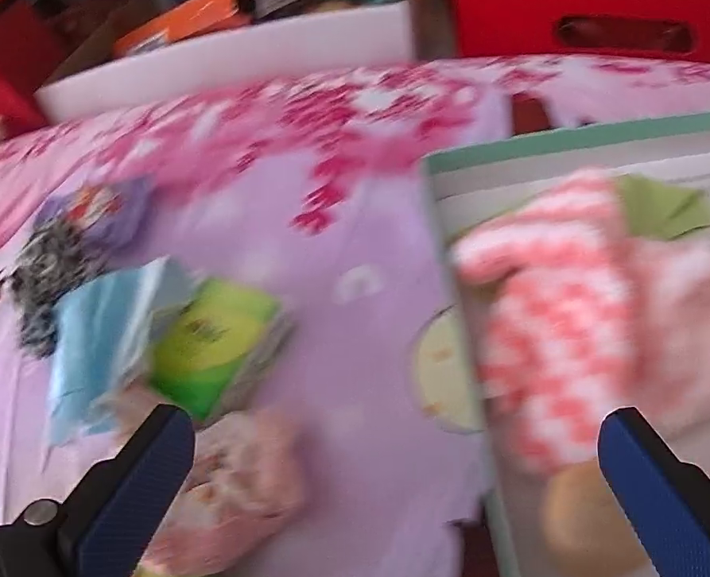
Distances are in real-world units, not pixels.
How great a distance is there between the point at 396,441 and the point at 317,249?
0.363ft

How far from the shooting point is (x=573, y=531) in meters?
0.122

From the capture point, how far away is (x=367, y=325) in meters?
0.220

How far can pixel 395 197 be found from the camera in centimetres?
26.4

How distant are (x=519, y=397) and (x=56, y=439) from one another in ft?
0.578

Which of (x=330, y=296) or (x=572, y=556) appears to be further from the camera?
(x=330, y=296)

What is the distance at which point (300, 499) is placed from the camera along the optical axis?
160mm

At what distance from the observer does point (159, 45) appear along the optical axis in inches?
16.35

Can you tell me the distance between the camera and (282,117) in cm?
33.3

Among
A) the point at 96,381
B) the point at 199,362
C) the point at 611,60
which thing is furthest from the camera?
the point at 611,60

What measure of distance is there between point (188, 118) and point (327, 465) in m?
0.299

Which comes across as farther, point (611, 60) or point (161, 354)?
point (611, 60)

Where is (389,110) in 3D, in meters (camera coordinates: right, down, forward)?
(0.022, -0.120, 0.313)

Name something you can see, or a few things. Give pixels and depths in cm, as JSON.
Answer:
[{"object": "striped towel", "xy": [550, 309], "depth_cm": 17.7}, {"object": "pink pouch", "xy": [240, 488], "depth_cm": 15.5}]

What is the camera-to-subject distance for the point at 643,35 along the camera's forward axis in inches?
14.10

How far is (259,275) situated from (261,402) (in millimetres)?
72

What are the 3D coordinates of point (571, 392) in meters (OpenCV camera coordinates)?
(0.069, 0.034, 0.144)

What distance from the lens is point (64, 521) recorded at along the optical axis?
6.7 cm
